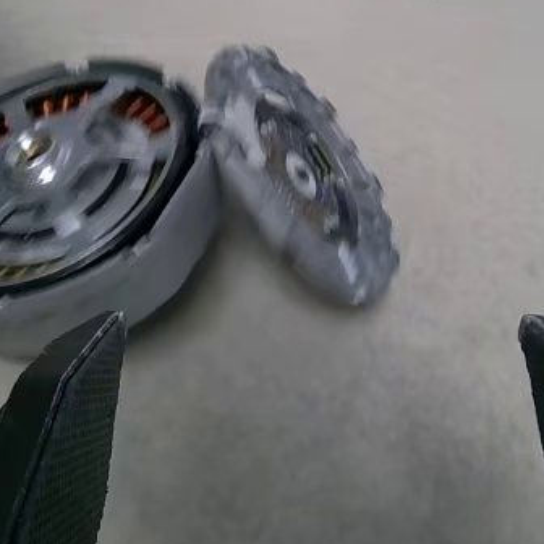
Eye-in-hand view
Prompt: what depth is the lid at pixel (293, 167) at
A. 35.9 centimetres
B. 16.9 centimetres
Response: B

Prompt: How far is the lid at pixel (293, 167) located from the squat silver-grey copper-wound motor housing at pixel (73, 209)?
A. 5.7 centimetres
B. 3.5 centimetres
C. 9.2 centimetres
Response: A

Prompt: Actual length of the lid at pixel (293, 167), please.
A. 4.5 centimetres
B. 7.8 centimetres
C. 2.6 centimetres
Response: B

